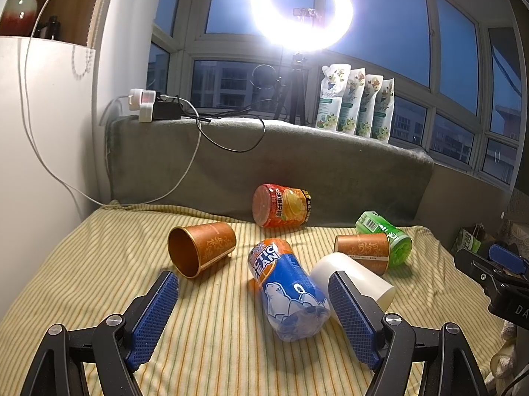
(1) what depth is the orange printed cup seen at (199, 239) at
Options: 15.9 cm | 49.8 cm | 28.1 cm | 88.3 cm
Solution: 28.1 cm
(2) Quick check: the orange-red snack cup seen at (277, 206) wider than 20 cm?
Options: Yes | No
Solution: No
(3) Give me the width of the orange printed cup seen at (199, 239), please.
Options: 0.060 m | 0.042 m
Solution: 0.060 m
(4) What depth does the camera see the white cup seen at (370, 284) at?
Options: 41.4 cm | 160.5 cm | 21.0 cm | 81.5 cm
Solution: 21.0 cm
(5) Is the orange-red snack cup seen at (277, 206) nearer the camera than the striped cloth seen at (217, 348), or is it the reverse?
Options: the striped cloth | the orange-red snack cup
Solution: the striped cloth
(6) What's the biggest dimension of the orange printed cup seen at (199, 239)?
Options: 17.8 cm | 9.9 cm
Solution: 9.9 cm
